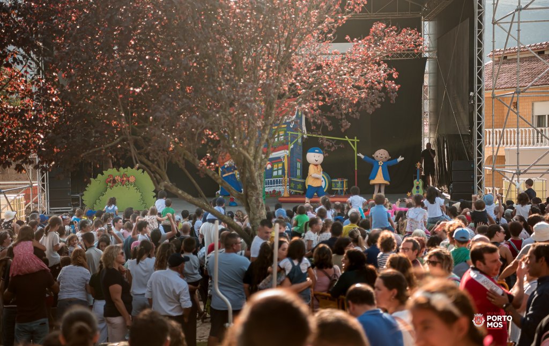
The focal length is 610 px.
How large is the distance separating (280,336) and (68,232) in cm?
901

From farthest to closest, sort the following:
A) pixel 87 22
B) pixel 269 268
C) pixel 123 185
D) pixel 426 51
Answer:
pixel 426 51 > pixel 123 185 > pixel 87 22 > pixel 269 268

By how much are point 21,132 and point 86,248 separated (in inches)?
63.5

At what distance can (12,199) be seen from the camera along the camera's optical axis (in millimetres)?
16922

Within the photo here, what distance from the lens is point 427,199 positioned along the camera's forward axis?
32.5ft

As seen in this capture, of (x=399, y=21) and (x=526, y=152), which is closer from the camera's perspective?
(x=399, y=21)

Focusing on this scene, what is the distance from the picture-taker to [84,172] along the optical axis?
24.0ft

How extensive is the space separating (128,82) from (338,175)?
14.4 metres

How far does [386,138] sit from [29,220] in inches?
523

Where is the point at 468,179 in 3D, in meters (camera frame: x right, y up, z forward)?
(4.73, -0.16, 14.80)

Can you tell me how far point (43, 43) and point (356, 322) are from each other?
5953 millimetres

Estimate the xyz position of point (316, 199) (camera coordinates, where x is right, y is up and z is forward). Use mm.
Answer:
(1247, -786, 17953)

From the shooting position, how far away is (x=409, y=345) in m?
2.99

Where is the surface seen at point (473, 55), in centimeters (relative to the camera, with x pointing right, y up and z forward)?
(479, 282, 1461)

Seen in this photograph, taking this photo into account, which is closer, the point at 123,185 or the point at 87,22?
the point at 87,22

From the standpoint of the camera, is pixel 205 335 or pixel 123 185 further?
pixel 123 185

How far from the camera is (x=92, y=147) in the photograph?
6.90m

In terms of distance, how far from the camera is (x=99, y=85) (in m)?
6.59

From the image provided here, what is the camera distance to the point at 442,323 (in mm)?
2115

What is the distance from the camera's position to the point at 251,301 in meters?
1.55

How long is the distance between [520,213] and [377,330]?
23.0ft

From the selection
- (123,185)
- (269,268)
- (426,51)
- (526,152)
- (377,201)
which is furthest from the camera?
(526,152)

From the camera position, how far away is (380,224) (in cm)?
852
